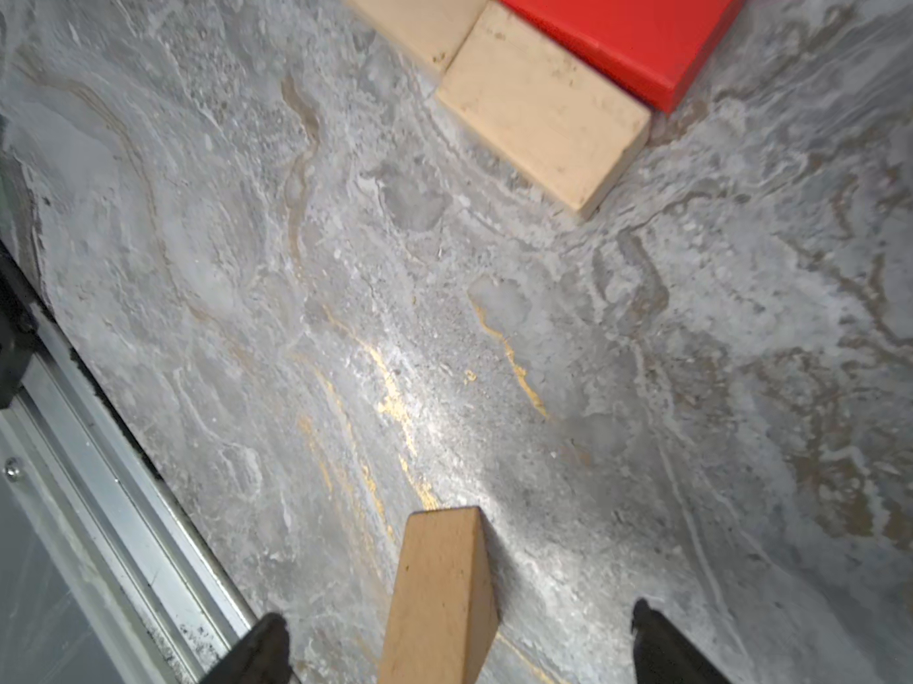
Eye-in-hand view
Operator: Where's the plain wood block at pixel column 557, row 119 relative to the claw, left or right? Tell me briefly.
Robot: Right, no doubt.
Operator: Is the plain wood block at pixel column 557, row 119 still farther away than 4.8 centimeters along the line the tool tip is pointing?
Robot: yes
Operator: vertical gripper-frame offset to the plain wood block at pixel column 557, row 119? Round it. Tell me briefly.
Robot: Estimate: 10 centimeters up.
